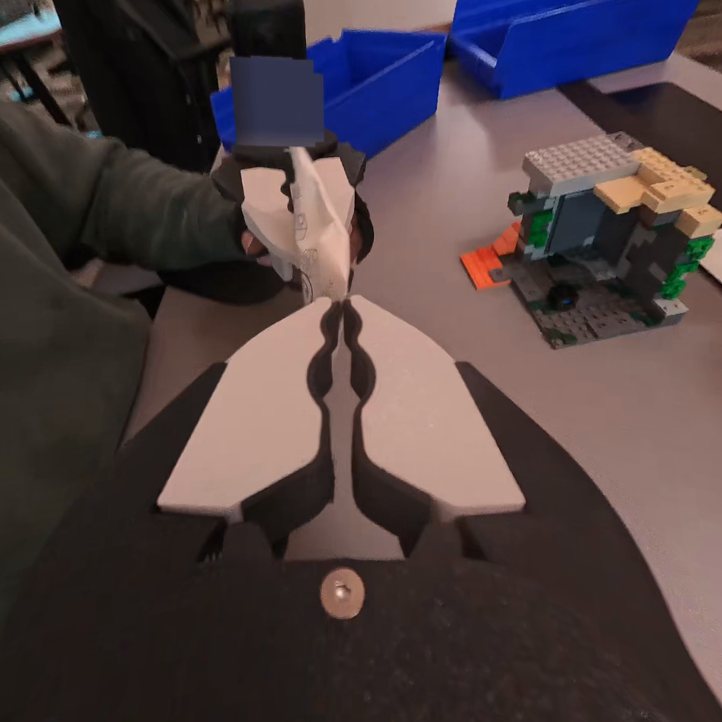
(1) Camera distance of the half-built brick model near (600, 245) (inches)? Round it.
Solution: Roughly 14 inches from the viewpoint.
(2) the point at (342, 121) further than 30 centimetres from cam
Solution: yes
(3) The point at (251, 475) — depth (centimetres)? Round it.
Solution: Estimated at 7 centimetres.
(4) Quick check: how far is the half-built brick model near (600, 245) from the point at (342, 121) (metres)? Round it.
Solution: Roughly 0.32 metres in a straight line.
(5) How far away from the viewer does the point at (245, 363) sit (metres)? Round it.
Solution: Estimated at 0.09 metres.
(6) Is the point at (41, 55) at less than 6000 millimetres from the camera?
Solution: yes
